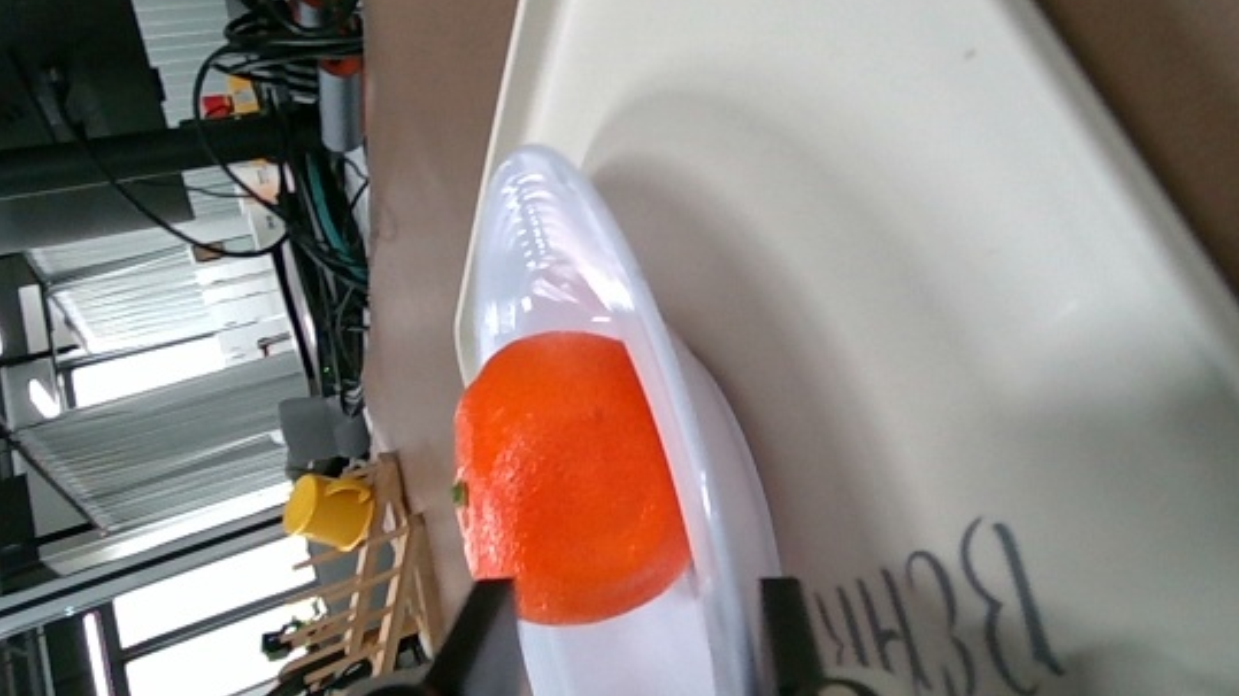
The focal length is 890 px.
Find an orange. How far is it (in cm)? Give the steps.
Location: (564, 488)
Endpoints: (521, 339), (595, 619)
Apparent size = √((595 - 521)² + (619 - 339)²) = 290 px
Actual size ≈ 6.8 cm
Distance from the camera = focal length · actual size / apparent size = 890 · 6.8 / 290 = 20.9 cm
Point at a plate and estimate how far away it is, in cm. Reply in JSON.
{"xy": [647, 694], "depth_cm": 25.7}
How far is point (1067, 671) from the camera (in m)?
0.14
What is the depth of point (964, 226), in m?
0.14
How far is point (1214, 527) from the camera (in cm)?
11.5
